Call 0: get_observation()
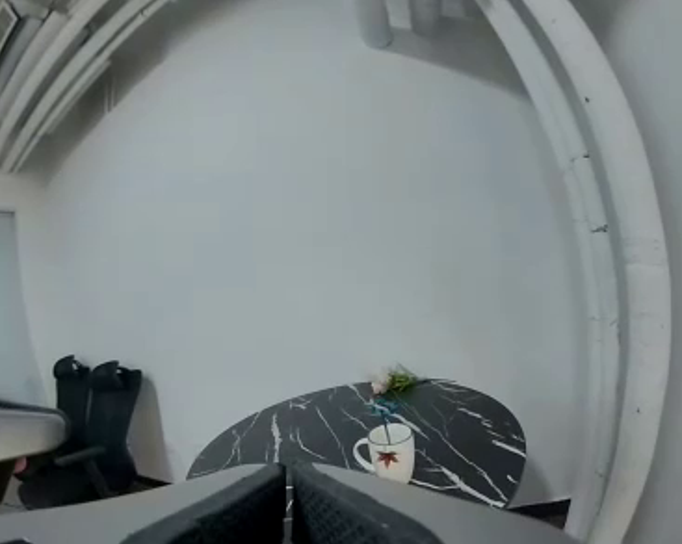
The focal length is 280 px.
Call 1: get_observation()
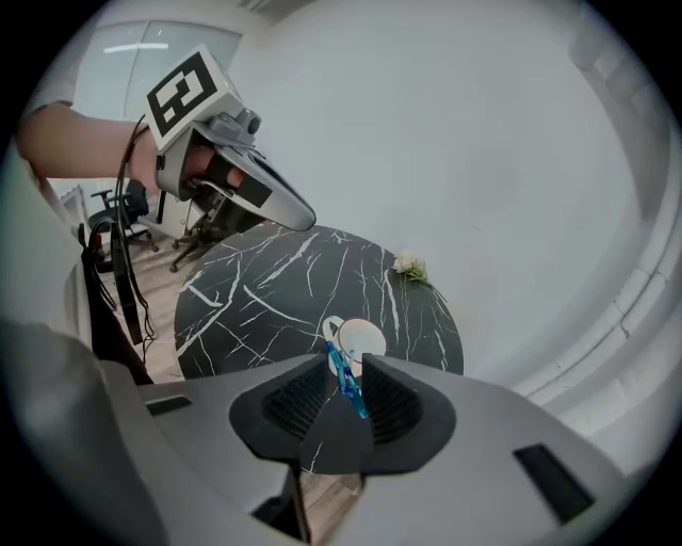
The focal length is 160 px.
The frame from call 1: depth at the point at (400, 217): 71.3 cm
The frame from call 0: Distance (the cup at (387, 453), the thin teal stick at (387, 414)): 34.0 cm
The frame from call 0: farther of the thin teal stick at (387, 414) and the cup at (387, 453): the thin teal stick
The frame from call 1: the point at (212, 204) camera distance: 14.7 cm
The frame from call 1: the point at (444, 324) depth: 48.8 cm
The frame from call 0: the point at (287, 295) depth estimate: 116.3 cm
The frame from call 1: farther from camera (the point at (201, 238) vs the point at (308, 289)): the point at (201, 238)
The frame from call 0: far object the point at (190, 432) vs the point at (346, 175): the point at (190, 432)
